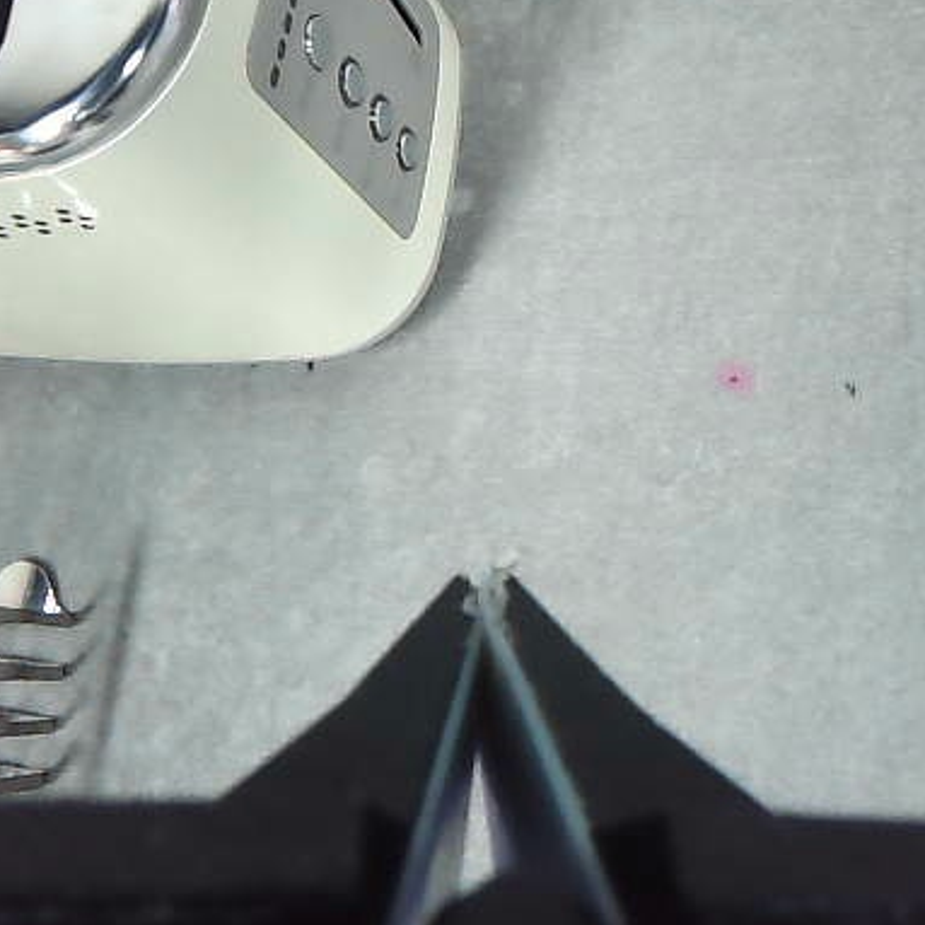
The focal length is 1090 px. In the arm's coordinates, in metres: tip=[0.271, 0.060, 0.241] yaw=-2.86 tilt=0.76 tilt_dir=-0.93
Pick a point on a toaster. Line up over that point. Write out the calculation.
Toaster: at (153, 136)
Where the gripper would land: (721, 703)
Gap right in the image ≈ -0.102 m
Gap up in the image ≈ 0.115 m
Image right, in the arm's axes = (cos(yaw), sin(yaw)) = (cos(-2.86), sin(-2.86)) = (-0.961, -0.278)
Image up, in the arm's axes = (-sin(yaw), cos(yaw)) = (0.278, -0.961)
Move = gap right * image right + gap up * image up = -0.102 * (-0.961, -0.278) + 0.115 * (0.278, -0.961) = (0.130, -0.082) m
Goal = tip + move = (0.271, 0.060) + (0.130, -0.082) = (0.401, -0.022) m
Length of the move = sqrt(0.130^2 + (-0.082)^2) = 0.154 m
Lined up before moving (within 0.02 m)? 0.154 >= 0.02, so no
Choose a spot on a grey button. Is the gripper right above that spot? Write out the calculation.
Grey button: at (320, 35)
Where the gripper would land: (721, 703)
Gap right in the image ≈ -0.081 m
Gap up in the image ≈ 0.165 m
Image right, in the arm's axes = (cos(yaw), sin(yaw)) = (cos(-2.86), sin(-2.86)) = (-0.961, -0.278)
Image up, in the arm's axes = (-sin(yaw), cos(yaw)) = (0.278, -0.961)
Move = gap right * image right + gap up * image up = -0.081 * (-0.961, -0.278) + 0.165 * (0.278, -0.961) = (0.124, -0.136) m
Goal = tip + move = (0.271, 0.060) + (0.124, -0.136) = (0.395, -0.076) m
Length of the move = sqrt(0.124^2 + (-0.136)^2) = 0.184 m
Lined up (within 0.02 m)? 0.184 >= 0.02, so no
